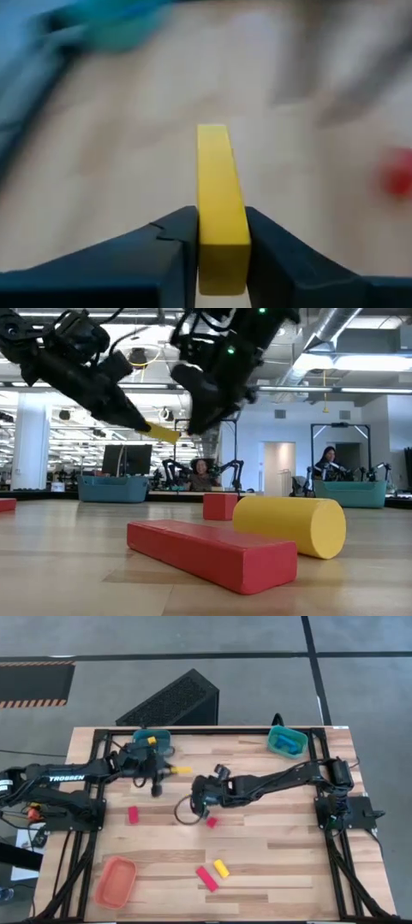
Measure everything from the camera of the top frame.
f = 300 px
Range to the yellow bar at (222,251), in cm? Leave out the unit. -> 8.7
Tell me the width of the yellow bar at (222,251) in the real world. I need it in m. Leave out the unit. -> 0.015
